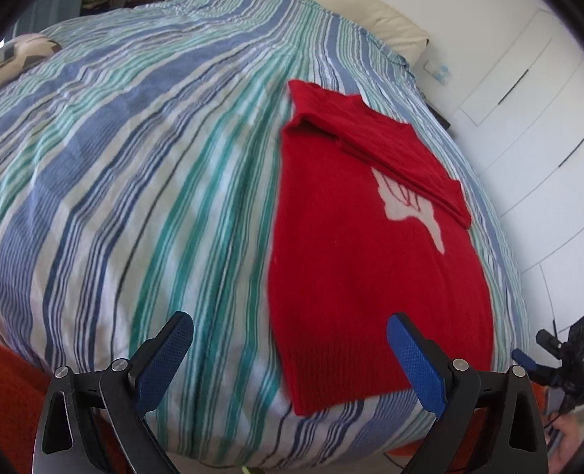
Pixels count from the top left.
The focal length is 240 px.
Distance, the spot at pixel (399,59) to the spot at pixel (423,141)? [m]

1.251 m.

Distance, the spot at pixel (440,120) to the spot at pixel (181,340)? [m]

1.955 m.

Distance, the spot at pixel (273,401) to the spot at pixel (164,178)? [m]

0.182 m.

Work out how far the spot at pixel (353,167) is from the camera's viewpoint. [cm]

27.1 cm.

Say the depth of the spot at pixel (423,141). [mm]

495 mm.

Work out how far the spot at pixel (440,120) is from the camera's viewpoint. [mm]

1375 mm.

